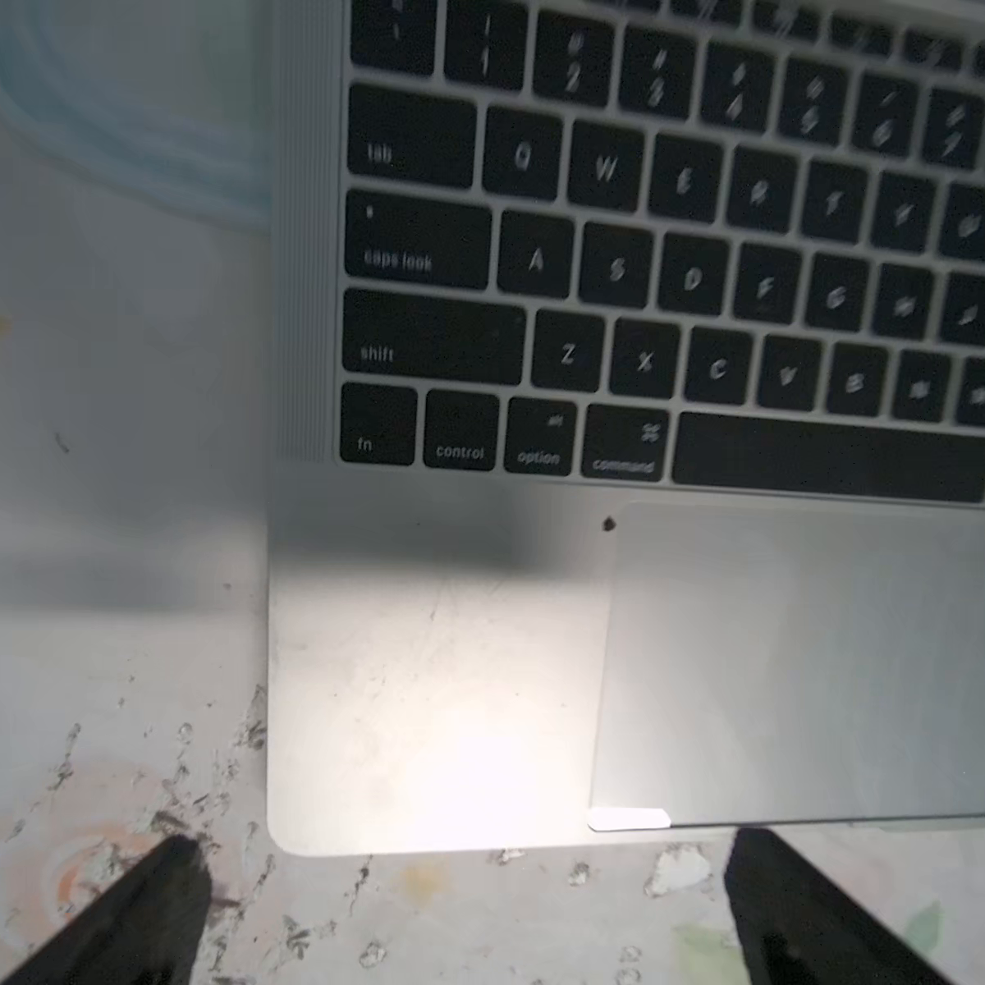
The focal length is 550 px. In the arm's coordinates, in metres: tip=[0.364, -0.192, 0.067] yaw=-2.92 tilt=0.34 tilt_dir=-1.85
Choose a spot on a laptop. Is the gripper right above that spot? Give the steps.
Laptop: pixel (430, 682)
Going straight down, the gripper lands at: (437, 698)
Error right in the image ≈ -0.002 m
Error up in the image ≈ 0.004 m
Image right, in the arm's axes = (cos(yaw), sin(yaw)) = (cos(-2.92), sin(-2.92)) = (-0.976, -0.220)
Image up, in the arm's axes = (-sin(yaw), cos(yaw)) = (0.220, -0.976)
Move = error right · image right + error up · image up = -0.002 · (-0.976, -0.220) + 0.004 · (0.220, -0.976) = (0.003, -0.003) m
Goal = tip + move = (0.364, -0.192) + (0.003, -0.003) = (0.367, -0.195) m
Distance to move = √(0.003² + (-0.003)²) = 0.004 m
Lined up (within 0.02 m)? 0.004 < 0.02, so yes
